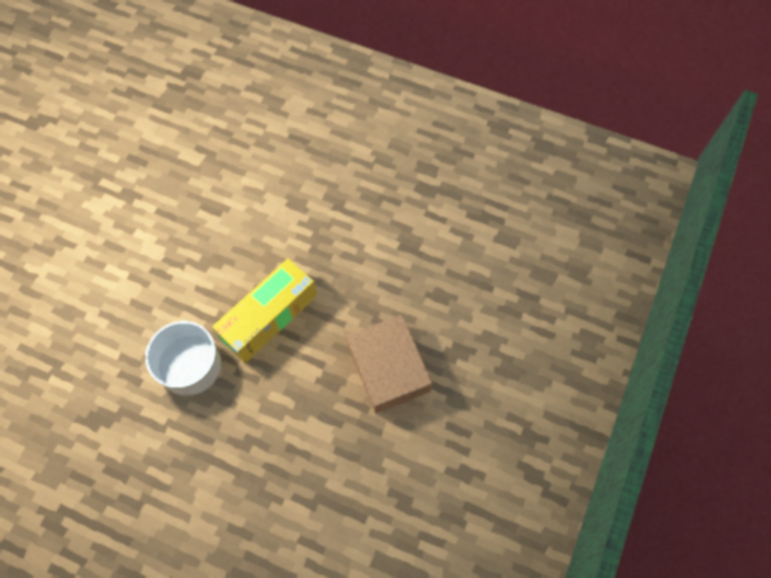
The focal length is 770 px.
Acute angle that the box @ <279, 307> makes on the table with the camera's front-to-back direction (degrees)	45°
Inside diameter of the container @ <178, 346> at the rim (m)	0.096 meters
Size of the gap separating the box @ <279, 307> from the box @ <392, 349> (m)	0.092 meters
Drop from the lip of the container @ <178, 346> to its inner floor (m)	0.053 meters
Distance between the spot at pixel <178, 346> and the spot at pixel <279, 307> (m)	0.174 meters
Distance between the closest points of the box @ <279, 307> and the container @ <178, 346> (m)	0.009 meters
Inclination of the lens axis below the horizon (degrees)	68°
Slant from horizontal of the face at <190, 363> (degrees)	0°
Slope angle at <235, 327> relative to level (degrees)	0°
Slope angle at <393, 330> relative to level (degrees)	0°
